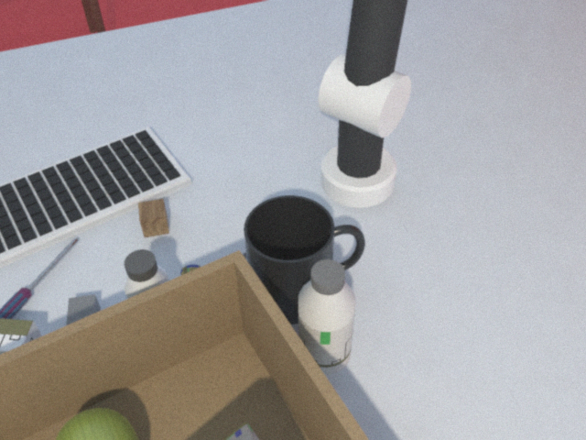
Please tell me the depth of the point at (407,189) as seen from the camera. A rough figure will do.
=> roughly 81 cm
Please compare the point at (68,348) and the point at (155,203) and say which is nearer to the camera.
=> the point at (68,348)
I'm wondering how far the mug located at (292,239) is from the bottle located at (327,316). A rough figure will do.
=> roughly 16 cm
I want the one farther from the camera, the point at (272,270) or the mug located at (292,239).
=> the mug located at (292,239)
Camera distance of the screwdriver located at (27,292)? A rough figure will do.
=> roughly 69 cm
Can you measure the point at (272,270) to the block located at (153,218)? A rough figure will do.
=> roughly 20 cm
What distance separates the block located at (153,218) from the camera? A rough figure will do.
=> roughly 74 cm
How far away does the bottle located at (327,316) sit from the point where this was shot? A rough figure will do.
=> roughly 56 cm
